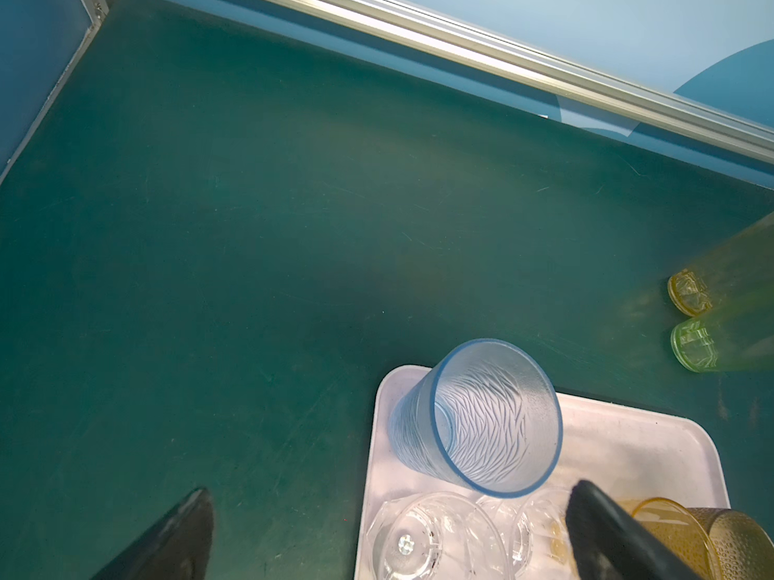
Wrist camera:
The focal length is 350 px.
The straight-line distance between the gripper tips and the tray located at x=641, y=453 is 39.6 centimeters.
